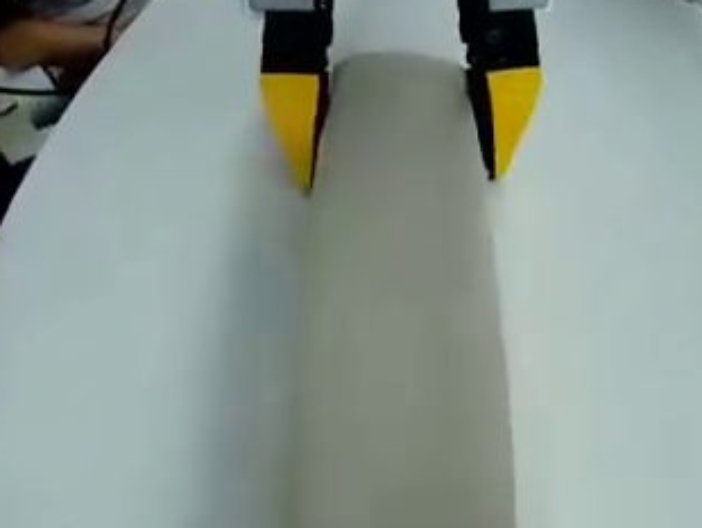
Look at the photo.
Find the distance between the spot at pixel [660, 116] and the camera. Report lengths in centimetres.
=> The spot at pixel [660, 116] lies at roughly 23.6 centimetres from the camera.
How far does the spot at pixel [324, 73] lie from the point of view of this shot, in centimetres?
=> Relative to the camera, the spot at pixel [324, 73] sits at a depth of 15.9 centimetres.
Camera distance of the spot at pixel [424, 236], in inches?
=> The camera is separated from the spot at pixel [424, 236] by 5.1 inches.
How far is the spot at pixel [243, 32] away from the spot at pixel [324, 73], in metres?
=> As the crow flies, the spot at pixel [243, 32] to the spot at pixel [324, 73] is 0.166 metres.
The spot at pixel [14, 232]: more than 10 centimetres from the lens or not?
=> yes
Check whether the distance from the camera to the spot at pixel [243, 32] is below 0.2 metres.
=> no
